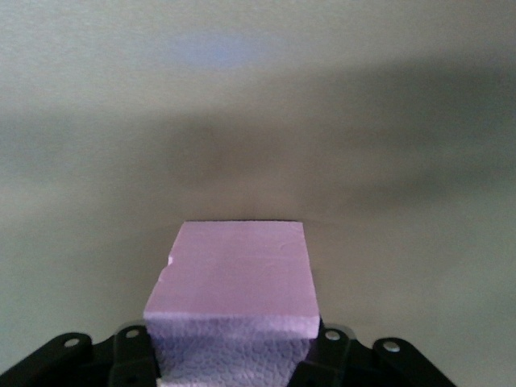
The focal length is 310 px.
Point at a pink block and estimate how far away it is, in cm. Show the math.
Pixel: (231, 310)
Edges: (147, 303), (316, 303)
Size in the image = 316 - 147 = 169 px
True size ≈ 5.9 cm
Depth = focal length * true size / size in the image = 310 * 5.9 / 169 = 10.8 cm
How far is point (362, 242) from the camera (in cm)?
16.6
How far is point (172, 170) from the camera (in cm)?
14.5
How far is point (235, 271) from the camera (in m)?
0.124
